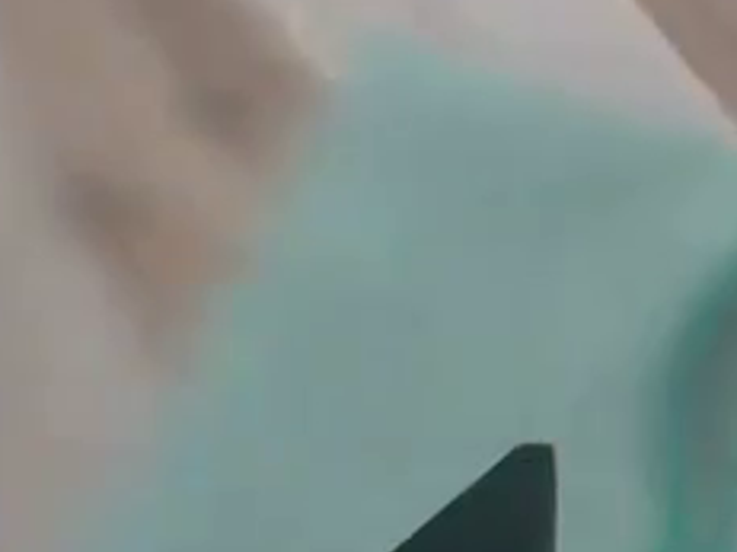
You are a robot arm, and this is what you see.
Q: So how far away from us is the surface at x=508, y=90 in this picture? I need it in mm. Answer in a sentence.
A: The estimated depth of the surface at x=508, y=90 from the camera is 301 millimetres.
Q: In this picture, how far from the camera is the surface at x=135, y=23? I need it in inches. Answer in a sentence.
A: The surface at x=135, y=23 sits 13.3 inches from the camera.
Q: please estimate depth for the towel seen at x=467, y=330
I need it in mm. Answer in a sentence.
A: The z-distance from the camera to the towel seen at x=467, y=330 is 278 millimetres.
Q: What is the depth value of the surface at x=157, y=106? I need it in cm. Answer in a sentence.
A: The surface at x=157, y=106 sits 32.6 centimetres from the camera.
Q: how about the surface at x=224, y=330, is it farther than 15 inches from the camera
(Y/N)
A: N.
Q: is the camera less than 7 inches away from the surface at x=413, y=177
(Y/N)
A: N.
